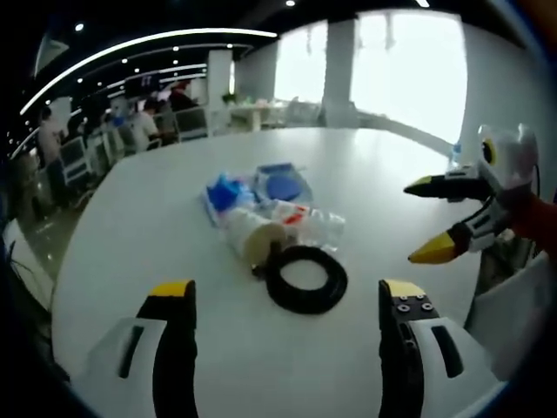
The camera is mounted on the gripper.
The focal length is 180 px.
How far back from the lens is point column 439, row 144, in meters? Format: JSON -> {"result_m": 1.45}
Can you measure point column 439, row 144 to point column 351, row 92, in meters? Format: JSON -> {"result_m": 1.57}
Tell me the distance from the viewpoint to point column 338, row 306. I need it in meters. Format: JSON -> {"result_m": 0.20}
